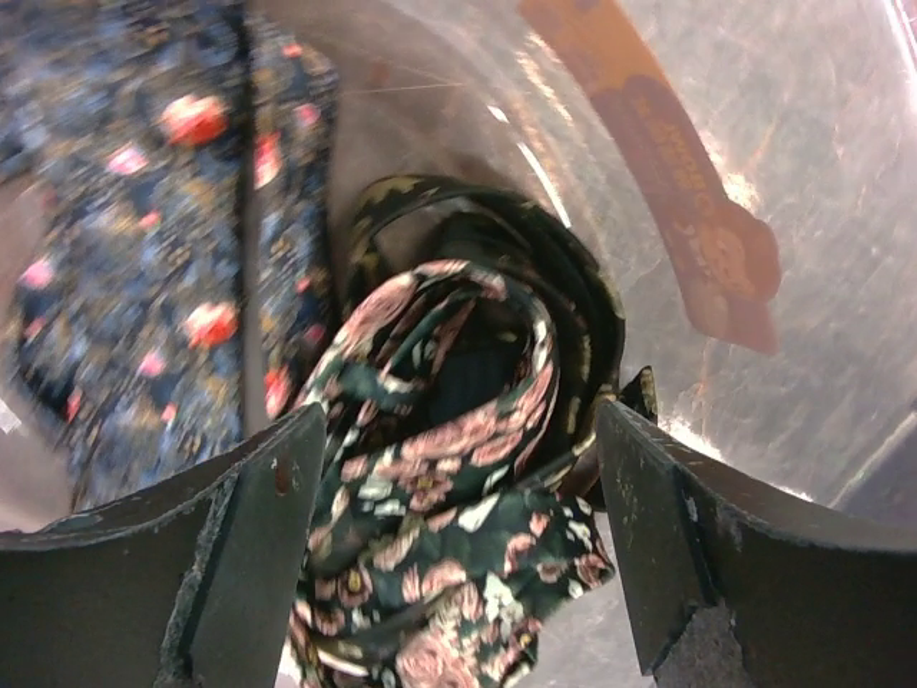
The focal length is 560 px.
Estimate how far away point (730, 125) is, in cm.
26.5
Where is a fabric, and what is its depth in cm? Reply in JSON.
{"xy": [135, 101], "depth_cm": 20.2}
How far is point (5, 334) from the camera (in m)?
0.237
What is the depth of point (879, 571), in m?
0.048
